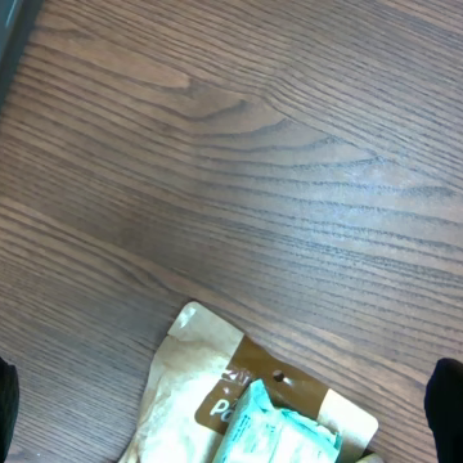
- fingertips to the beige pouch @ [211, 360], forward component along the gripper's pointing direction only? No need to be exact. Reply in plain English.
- Along the gripper's pointing direction, the beige pouch @ [211, 360] lies ahead of the fingertips by 0.13 m.
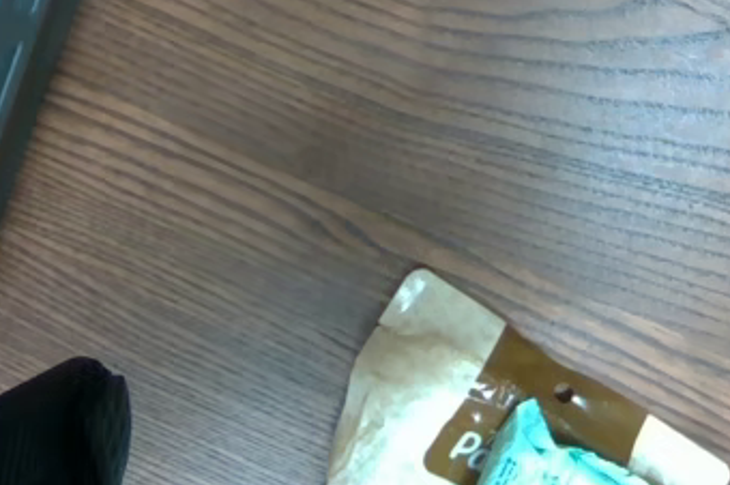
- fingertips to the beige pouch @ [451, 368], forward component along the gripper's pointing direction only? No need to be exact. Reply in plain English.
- Along the gripper's pointing direction, the beige pouch @ [451, 368] lies ahead of the fingertips by 0.13 m.
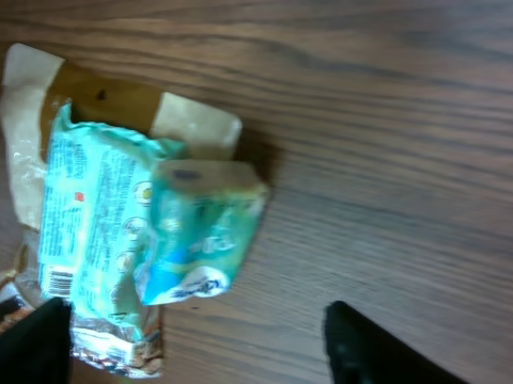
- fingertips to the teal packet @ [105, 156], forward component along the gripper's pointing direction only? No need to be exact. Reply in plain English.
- Along the gripper's pointing direction, the teal packet @ [105, 156] lies ahead of the fingertips by 0.09 m.
